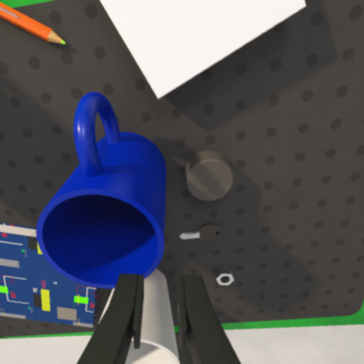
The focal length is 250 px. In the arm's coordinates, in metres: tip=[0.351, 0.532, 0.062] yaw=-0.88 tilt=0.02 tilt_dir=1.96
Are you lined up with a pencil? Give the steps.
Pencil: pixel (19, 20)
Where the gripper would land: (161, 256)
Offset right in the picture ≈ -0.092 m
Offset up in the picture ≈ 0.113 m
Picture right, in the arm's axes = (cos(yaw), sin(yaw)) = (cos(-0.88), sin(-0.88)) = (0.637, -0.771)
Picture up, in the arm's axes = (-sin(yaw), cos(yaw)) = (0.771, 0.637)
Move = offset right × picture right + offset up × picture up = -0.092 × (0.637, -0.771) + 0.113 × (0.771, 0.637) = (0.029, 0.143) m
Target = tip + move = (0.351, 0.532) + (0.029, 0.143) = (0.380, 0.675) m
Distance to move = √(0.029² + 0.143²) = 0.146 m
Lined up (within 0.02 m)? 0.146 ≥ 0.02, so no
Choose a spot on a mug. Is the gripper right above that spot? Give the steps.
Mug: pixel (102, 222)
Where the gripper would land: (161, 256)
Offset right in the picture ≈ -0.047 m
Offset up in the picture ≈ -0.019 m, after correcting for the viewing angle (in raw pixels, the point is above the landing spot)
Picture right, in the arm's axes = (cos(yaw), sin(yaw)) = (cos(-0.88), sin(-0.88)) = (0.637, -0.771)
Picture up, in the arm's axes = (-sin(yaw), cos(yaw)) = (0.771, 0.637)
Move = offset right × picture right + offset up × picture up = -0.047 × (0.637, -0.771) + (-0.019) × (0.771, 0.637) = (-0.045, 0.024) m
Target = tip + move = (0.351, 0.532) + (-0.045, 0.024) = (0.306, 0.556) m
Distance to move = √((-0.045)² + 0.024²) = 0.051 m
Lined up (within 0.02 m)? 0.051 ≥ 0.02, so no
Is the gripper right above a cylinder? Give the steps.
Cylinder: pixel (209, 176)
Where the gripper would land: (161, 256)
Offset right in the picture ≈ 0.034 m
Offset up in the picture ≈ 0.013 m
Picture right, in the arm's axes = (cos(yaw), sin(yaw)) = (cos(-0.88), sin(-0.88)) = (0.637, -0.771)
Picture up, in the arm's axes = (-sin(yaw), cos(yaw)) = (0.771, 0.637)
Move = offset right × picture right + offset up × picture up = 0.034 × (0.637, -0.771) + 0.013 × (0.771, 0.637) = (0.032, -0.018) m
Target = tip + move = (0.351, 0.532) + (0.032, -0.018) = (0.383, 0.514) m
Distance to move = √(0.032² + (-0.018)²) = 0.037 m
Lined up (within 0.02 m)? 0.037 ≥ 0.02, so no
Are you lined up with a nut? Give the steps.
Nut: pixel (225, 278)
Where the gripper would land: (161, 256)
Offset right in the picture ≈ 0.065 m
Offset up in the picture ≈ -0.114 m
Picture right, in the arm's axes = (cos(yaw), sin(yaw)) = (cos(-0.88), sin(-0.88)) = (0.637, -0.771)
Picture up, in the arm's axes = (-sin(yaw), cos(yaw)) = (0.771, 0.637)
Move = offset right × picture right + offset up × picture up = 0.065 × (0.637, -0.771) + (-0.114) × (0.771, 0.637) = (-0.046, -0.123) m
Target = tip + move = (0.351, 0.532) + (-0.046, -0.123) = (0.305, 0.409) m
Distance to move = √((-0.046)² + (-0.123)²) = 0.131 m
Lined up (within 0.02 m)? 0.131 ≥ 0.02, so no
